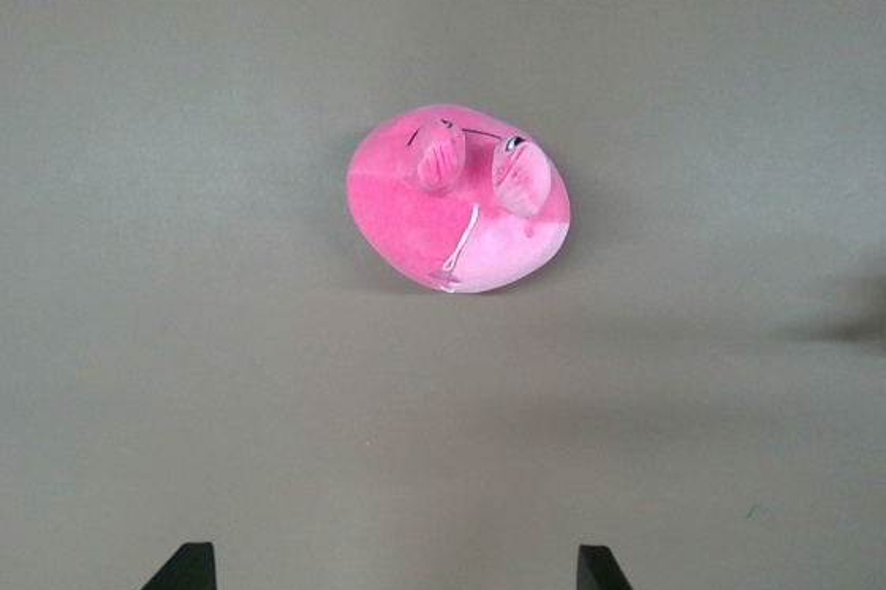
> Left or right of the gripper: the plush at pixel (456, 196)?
right
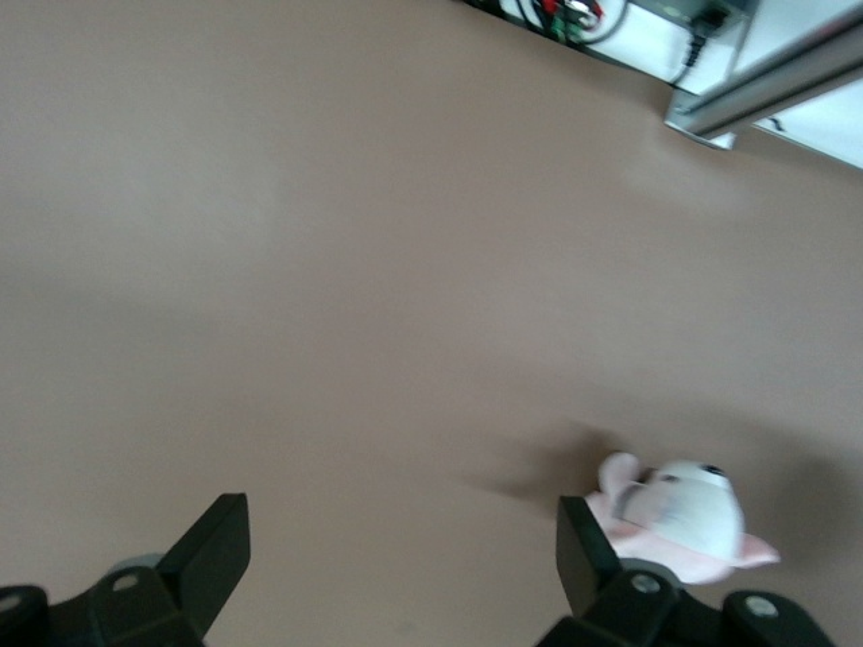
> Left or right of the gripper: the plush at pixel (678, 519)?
right
